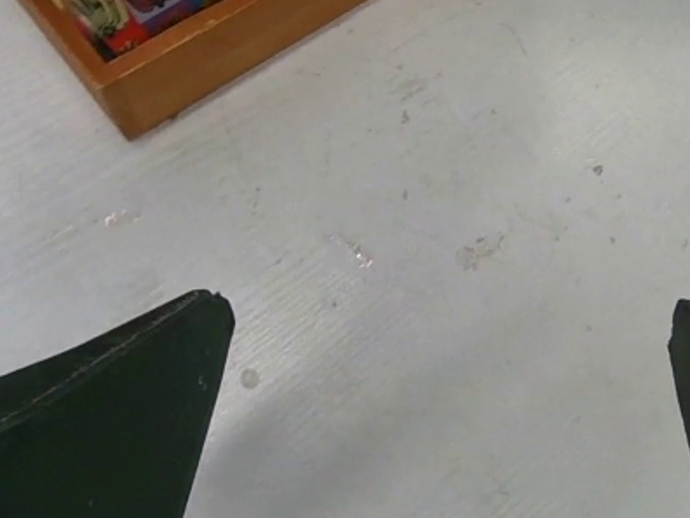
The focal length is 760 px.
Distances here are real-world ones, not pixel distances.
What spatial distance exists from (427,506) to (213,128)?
16.6cm

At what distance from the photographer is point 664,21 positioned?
1.095 ft

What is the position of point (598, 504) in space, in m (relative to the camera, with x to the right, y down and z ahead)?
(0.098, 0.095, 0.283)

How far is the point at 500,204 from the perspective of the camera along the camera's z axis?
0.307 metres

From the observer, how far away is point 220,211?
11.76 inches

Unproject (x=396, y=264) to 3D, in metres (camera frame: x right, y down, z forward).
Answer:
(0.021, 0.002, 0.299)

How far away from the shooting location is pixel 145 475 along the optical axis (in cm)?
12.1

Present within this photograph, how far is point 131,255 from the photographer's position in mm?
293

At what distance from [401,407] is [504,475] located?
4.7cm

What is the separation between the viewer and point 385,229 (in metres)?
0.302

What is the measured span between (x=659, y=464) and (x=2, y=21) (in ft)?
1.013

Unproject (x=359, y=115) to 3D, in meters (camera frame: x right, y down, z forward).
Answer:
(0.007, -0.059, 0.311)

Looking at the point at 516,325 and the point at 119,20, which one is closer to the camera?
the point at 119,20

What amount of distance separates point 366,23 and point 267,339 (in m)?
0.139

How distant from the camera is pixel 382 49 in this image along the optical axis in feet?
1.046

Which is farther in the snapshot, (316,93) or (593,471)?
(316,93)

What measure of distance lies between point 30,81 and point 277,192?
3.99 inches

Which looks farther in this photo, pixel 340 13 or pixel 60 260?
pixel 340 13

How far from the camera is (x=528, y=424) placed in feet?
0.944

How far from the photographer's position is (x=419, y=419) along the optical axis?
0.938 feet

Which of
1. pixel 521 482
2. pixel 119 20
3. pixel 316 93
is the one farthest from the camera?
pixel 316 93

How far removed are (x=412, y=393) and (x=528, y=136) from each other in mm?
119

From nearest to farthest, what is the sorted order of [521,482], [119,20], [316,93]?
[119,20] < [521,482] < [316,93]
